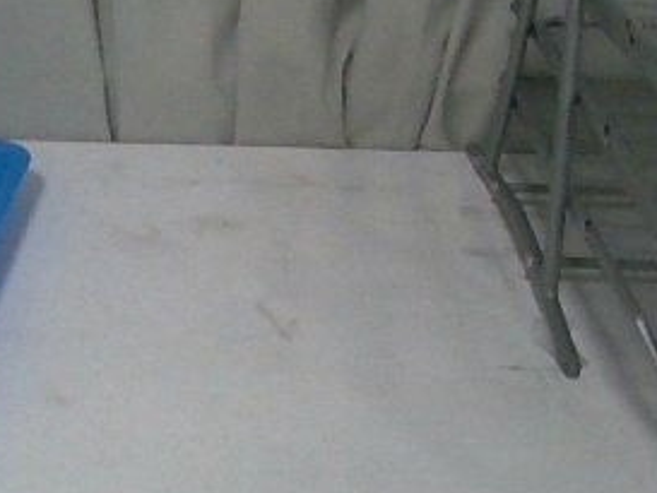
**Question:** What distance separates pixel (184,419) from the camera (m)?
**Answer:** 0.486

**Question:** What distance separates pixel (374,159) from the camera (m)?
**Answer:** 0.746

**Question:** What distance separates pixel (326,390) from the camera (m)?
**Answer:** 0.513

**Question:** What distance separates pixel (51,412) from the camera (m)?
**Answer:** 0.481

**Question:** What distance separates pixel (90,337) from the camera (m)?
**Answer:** 0.534

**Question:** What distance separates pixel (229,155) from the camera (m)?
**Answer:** 0.739

